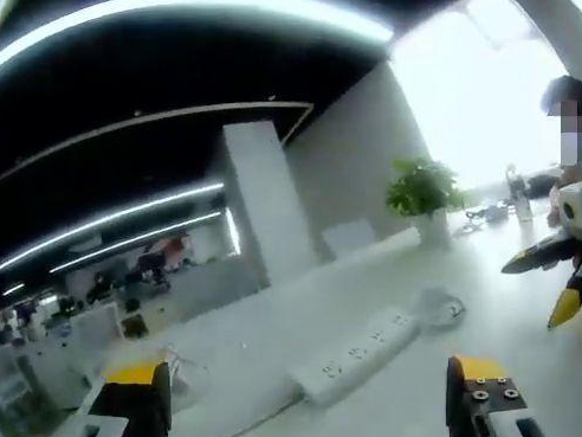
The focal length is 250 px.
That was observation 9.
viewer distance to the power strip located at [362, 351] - 0.282m.
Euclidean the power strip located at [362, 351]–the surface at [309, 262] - 2.733m.
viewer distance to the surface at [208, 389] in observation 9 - 0.332m.
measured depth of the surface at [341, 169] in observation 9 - 3.160m.
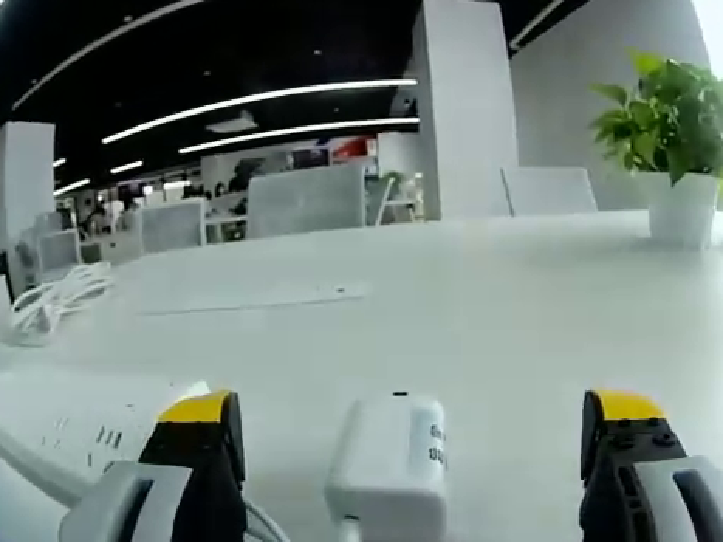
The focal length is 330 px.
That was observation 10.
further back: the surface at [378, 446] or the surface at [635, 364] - The surface at [635, 364].
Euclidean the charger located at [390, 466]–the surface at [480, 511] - 0.046m.
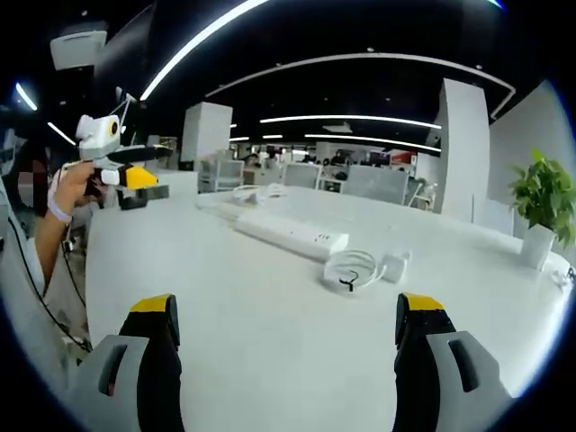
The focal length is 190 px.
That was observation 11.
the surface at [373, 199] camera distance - 1.231m.
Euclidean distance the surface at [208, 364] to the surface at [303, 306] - 0.108m.
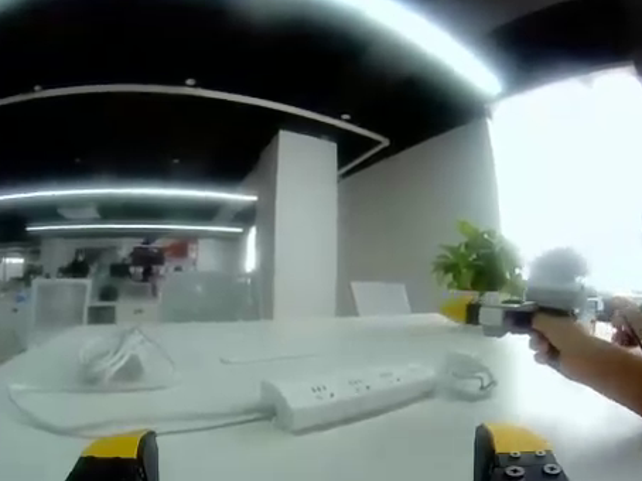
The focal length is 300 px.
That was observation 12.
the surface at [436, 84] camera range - 2.293m.
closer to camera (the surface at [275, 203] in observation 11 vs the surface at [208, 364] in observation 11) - The surface at [208, 364] in observation 11.
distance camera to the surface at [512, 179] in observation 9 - 0.643m.
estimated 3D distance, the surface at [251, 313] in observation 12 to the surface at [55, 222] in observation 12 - 4.312m.
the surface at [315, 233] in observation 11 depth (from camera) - 0.301m.
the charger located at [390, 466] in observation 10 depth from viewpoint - 0.079m.
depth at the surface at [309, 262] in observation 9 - 2.988m.
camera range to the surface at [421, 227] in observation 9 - 0.898m.
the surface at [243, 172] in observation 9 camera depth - 2.853m.
